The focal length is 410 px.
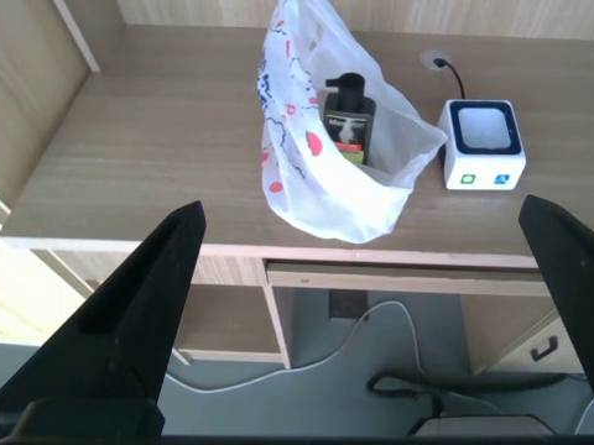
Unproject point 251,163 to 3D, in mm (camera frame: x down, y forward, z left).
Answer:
(-80, 578, 63)

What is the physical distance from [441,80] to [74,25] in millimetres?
575

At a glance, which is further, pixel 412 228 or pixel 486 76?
pixel 486 76

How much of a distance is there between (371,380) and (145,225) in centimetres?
78.3

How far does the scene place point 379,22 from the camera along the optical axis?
74.2 centimetres

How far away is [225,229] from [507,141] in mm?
374

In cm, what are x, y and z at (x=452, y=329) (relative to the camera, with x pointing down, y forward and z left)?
(30.5, 114.3, -43.9)

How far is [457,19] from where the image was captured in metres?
0.722

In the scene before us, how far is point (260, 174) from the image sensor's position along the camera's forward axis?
1.855 feet

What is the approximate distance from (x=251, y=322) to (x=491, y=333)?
0.588 m

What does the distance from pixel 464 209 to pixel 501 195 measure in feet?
0.198

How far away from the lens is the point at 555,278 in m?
0.106

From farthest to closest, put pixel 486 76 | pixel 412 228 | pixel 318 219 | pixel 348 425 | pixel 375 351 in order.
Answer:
pixel 375 351 → pixel 348 425 → pixel 486 76 → pixel 412 228 → pixel 318 219

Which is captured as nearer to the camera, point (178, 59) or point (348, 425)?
point (178, 59)

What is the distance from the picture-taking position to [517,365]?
0.919m

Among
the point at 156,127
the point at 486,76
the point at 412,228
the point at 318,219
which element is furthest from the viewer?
the point at 486,76

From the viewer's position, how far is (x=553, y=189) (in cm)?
54.0

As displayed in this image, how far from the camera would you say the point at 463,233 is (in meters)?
0.503

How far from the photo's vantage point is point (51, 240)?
52.0 centimetres

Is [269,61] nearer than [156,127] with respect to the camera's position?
Yes

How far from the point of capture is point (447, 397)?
1.036 meters

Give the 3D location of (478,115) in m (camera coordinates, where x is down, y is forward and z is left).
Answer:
(-0.141, 0.535, -0.239)

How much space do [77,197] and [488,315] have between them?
89.9 cm
